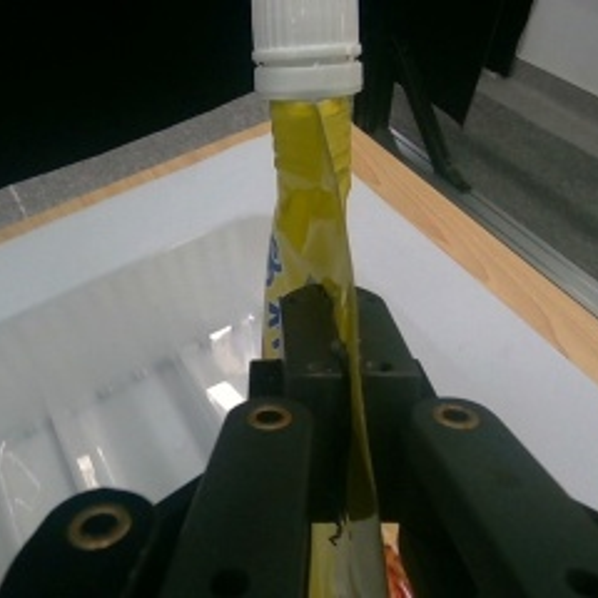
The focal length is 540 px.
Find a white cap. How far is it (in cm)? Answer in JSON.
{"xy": [305, 31], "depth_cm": 9.4}
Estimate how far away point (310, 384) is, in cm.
7.9
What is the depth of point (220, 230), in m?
0.330
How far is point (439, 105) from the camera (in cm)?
140.9
